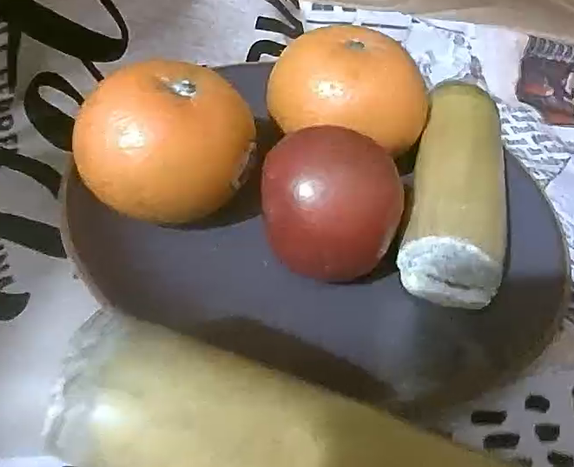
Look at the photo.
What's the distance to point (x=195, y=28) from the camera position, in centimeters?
Depth: 26.9 cm.
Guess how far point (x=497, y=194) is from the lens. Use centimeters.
About 18.2 cm from the camera.
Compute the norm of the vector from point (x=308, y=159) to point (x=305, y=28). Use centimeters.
~19.5 cm
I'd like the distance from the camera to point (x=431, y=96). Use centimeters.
Depth: 22.9 cm.
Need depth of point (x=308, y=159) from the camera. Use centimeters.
Depth: 15.6 cm.
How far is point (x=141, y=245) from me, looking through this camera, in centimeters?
About 17.6 cm from the camera.
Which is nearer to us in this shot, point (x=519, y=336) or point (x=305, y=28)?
That would be point (x=519, y=336).
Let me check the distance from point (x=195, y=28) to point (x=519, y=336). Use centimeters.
~21.8 cm
